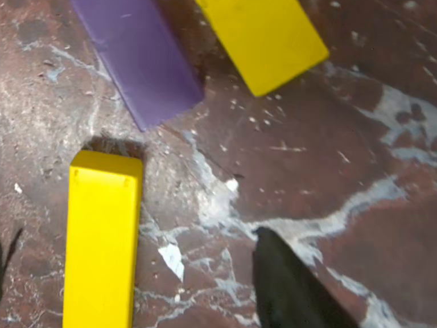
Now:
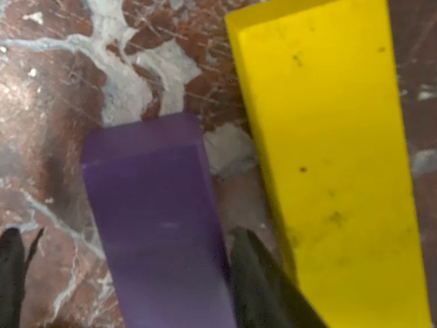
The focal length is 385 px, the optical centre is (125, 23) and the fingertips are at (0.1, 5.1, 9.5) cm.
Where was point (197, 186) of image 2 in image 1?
out of view
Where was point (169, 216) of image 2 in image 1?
[125, 10]
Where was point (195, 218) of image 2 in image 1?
[142, 9]
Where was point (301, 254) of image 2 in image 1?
[211, 11]
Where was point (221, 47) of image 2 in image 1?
out of view
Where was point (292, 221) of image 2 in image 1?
out of view
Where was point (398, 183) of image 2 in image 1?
out of view
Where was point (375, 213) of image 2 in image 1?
out of view
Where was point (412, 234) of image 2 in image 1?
out of view
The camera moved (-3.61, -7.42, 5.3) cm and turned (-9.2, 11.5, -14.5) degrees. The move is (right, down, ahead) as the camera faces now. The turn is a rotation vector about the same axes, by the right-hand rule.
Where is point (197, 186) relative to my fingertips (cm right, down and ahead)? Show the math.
In image 1: out of view, so can't triangulate
Depth by eye ≈ 8.8 cm
Right of the camera ≈ 1.7 cm
Down from the camera ≈ 3.5 cm
Offset = (right, down, depth) - fingertips = (1.7, 3.5, 8.8) - (0.1, 5.1, 9.5) = (1.6, -1.6, -0.7) cm
Between the fingers? maybe
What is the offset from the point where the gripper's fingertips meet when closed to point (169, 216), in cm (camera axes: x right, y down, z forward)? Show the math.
In image 1: (125, 10)
Lens distortion: small
With the camera's turn undone = (125, 10) rotated by (9.2, -11.5, 14.5) degrees = (58, -63)
Parallax in y = -63 - 216 = -279 px
Pixels from centre = -63 - 23 = -86 px
Depth = (focal length × move down - pixels from centre × move ahead) / parallax = (385 × (-7.42) - (-86) × 5.3) / (-279) = (-2856.7 - (-455.8)) / (-279) = -2400.9 / (-279) = 8.6 cm
Right of the camera ≈ 1.0 cm
Down from the camera ≈ 4.0 cm
Offset = (right, down, depth) - fingertips = (1.0, 4.0, 8.6) - (0.1, 5.1, 9.5) = (0.9, -1.1, -0.9) cm
Between the fingers? maybe
